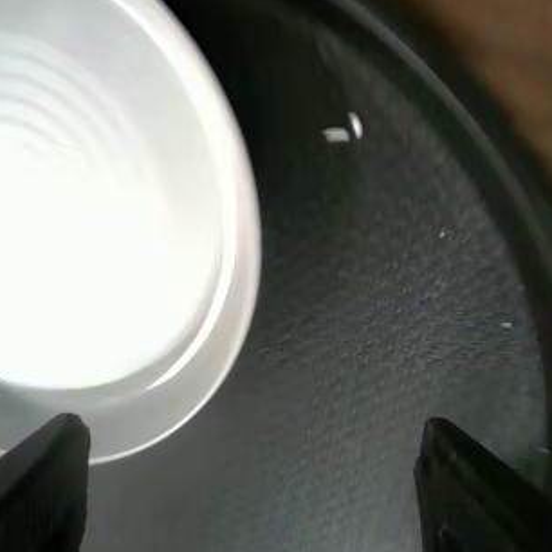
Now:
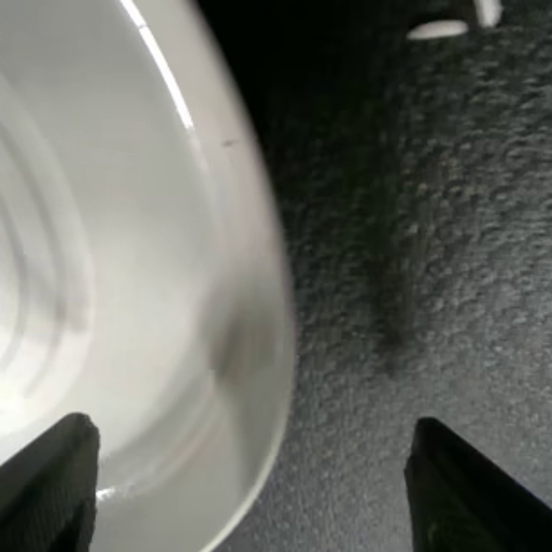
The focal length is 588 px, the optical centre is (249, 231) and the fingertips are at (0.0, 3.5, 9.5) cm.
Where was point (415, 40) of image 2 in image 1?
[327, 136]
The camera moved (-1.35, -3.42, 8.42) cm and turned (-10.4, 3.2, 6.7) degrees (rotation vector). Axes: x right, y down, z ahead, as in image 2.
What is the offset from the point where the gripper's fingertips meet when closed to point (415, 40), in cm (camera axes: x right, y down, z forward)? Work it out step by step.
In image 1: (327, 136)
Lens distortion: small
Without the rotation = (327, 136) rotated by (10.4, -3.2, -6.7) degrees = (278, 16)
Disparity in x = 278 - 415 = -137 px
Pixels from centre = 278 - 249 = 29 px
Depth = (focal length * move right - pixels from centre * move ahead) / disparity = (588 * (-1.35) - 29 * 8.42) / (-137) = (-793.8 - 244.18) / (-137) = -1037.98 / (-137) = 7.6 cm
Right of the camera = (x - centre x) * depth / focal length = (415 - 249) * 7.6 / 588 = 2.1 cm
Down from the camera = (y - centre y) * depth / focal length = (40 - 231) * 7.6 / 588 = -2.5 cm
From the fingertips = (right, down, depth) - fingertips = (2.1, -2.5, 7.6) - (0.0, 3.5, 9.5) = (2.1, -6.0, -1.9) cm
Between the fingers? no
